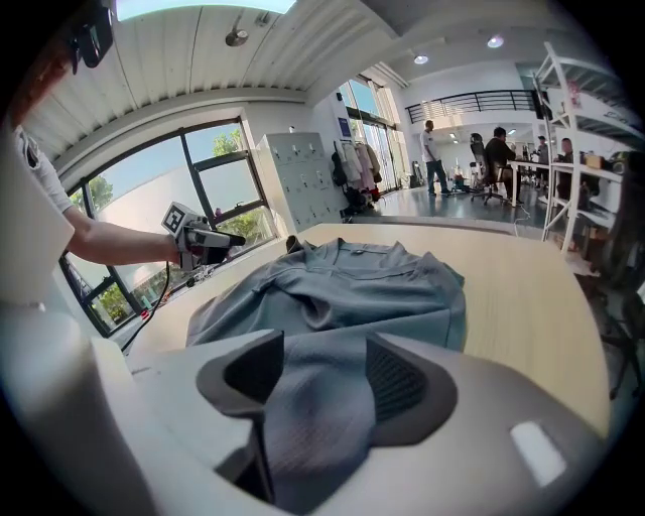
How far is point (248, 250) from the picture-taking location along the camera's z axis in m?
2.36

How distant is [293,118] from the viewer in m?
2.06

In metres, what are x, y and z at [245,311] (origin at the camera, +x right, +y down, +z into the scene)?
(-0.143, 0.097, 0.251)

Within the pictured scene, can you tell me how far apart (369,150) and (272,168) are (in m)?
2.21

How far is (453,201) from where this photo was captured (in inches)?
91.51

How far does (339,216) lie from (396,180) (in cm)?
417.8

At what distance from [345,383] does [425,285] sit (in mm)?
182

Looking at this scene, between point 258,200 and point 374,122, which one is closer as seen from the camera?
point 258,200

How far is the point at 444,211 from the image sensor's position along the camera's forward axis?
6.354 ft

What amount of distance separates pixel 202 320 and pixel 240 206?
2.35 m

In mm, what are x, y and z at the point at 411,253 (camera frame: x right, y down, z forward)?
(206, -12, 327)

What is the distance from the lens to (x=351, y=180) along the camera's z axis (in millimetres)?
2748

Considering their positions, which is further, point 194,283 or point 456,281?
point 194,283

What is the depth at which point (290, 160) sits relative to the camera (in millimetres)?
1798

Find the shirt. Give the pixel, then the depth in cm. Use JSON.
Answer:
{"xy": [352, 283], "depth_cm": 27.5}

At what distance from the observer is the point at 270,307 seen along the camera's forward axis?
0.832 ft

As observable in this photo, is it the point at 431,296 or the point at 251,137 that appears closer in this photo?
the point at 431,296

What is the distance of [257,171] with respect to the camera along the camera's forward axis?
2129 mm
